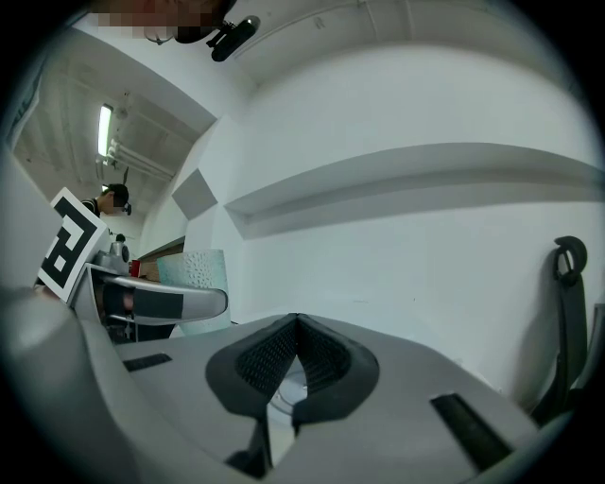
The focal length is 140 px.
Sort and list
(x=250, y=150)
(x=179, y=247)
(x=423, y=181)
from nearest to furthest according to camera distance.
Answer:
(x=423, y=181), (x=250, y=150), (x=179, y=247)

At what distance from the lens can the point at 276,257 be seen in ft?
2.031

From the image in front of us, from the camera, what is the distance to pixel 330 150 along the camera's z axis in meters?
0.423

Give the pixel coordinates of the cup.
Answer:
[203, 274]

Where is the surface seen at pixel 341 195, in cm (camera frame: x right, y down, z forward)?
(15.5, -18.6, 54.3)

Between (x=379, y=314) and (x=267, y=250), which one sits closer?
(x=379, y=314)

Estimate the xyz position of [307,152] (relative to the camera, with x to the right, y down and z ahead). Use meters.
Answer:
(0.018, -0.321, 0.465)

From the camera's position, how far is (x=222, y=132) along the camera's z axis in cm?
64.6

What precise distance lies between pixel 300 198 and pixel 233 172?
0.392 m

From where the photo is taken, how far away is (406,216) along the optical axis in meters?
0.418

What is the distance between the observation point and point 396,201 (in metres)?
0.443

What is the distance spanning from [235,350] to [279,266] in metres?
0.555

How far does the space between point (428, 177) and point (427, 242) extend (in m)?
0.250

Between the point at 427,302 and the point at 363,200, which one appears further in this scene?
the point at 363,200

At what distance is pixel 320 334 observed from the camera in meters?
0.079

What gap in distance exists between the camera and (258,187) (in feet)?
1.779

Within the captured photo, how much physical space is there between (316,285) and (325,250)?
137 millimetres

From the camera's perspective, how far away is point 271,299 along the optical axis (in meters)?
0.584
